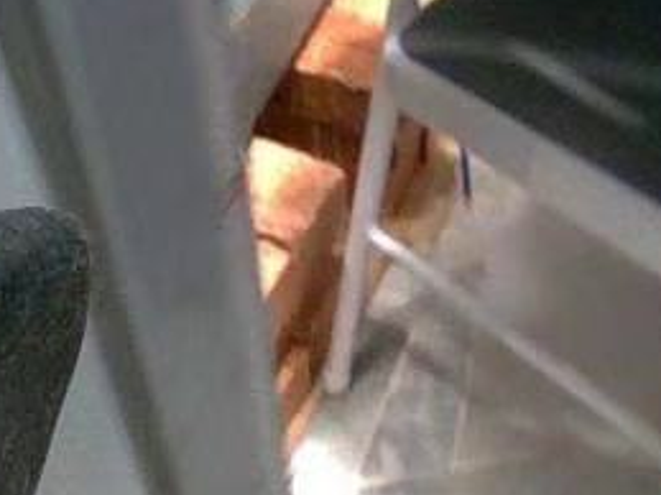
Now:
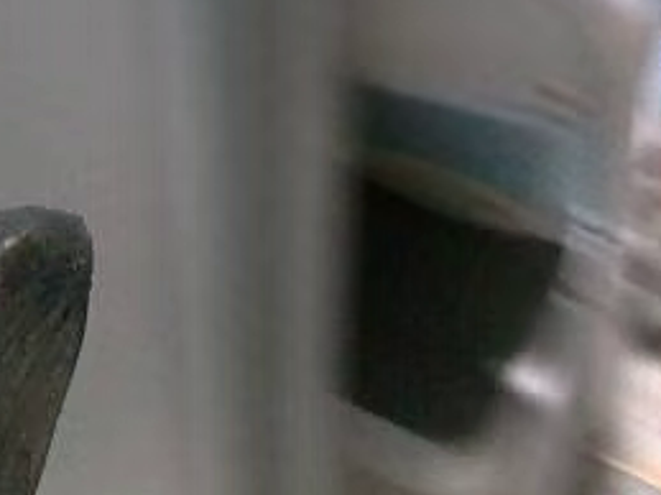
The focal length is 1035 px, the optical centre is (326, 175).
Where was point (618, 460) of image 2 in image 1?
out of view
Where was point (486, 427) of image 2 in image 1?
out of view
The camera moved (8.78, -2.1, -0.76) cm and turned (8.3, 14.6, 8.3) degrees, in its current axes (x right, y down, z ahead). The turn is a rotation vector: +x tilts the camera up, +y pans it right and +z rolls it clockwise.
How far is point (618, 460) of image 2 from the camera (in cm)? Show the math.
In image 1: out of view, so can't triangulate
Depth by eye ≈ 106.1 cm
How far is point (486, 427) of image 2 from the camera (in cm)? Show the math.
In image 1: out of view, so can't triangulate
Depth by eye ≈ 56.0 cm
